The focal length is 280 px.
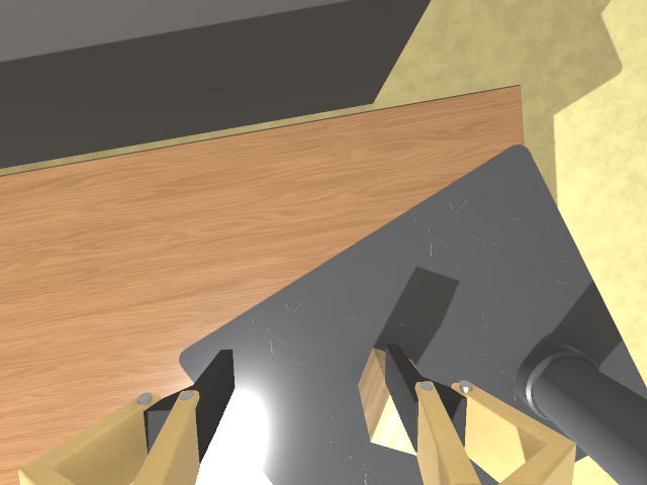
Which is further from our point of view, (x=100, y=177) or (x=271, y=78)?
(x=271, y=78)

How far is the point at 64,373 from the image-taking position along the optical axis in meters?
0.325

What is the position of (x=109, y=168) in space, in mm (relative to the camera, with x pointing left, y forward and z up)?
(227, 293, 79)

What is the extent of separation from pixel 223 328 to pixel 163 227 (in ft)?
0.436

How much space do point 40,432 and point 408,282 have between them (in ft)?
1.576

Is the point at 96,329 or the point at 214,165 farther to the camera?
the point at 96,329

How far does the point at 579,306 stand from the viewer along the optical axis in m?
0.327

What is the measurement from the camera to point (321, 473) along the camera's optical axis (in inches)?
13.86

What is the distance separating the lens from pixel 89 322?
0.317 meters

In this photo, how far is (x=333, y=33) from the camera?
19.81 inches

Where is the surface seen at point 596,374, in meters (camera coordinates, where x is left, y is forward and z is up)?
(-0.284, 0.286, -0.137)

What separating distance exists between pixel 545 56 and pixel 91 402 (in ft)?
4.720

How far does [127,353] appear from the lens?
324mm

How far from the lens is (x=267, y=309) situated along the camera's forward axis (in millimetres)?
319

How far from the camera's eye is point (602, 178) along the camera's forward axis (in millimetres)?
988

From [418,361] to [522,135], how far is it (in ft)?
0.917

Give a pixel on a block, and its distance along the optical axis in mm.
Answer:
[381, 406], 257 mm

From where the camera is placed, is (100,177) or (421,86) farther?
(421,86)
